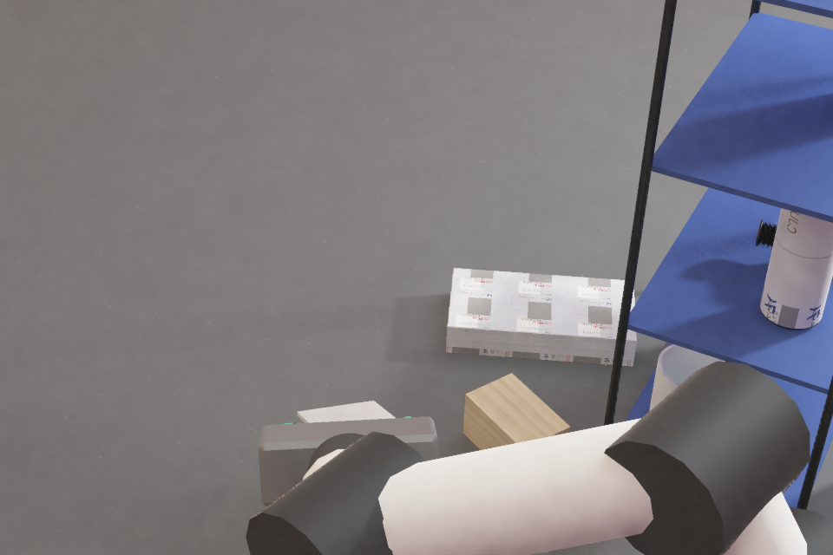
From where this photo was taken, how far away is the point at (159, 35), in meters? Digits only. 1.96
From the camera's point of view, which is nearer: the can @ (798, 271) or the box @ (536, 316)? can
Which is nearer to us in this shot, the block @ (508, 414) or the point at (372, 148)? block @ (508, 414)
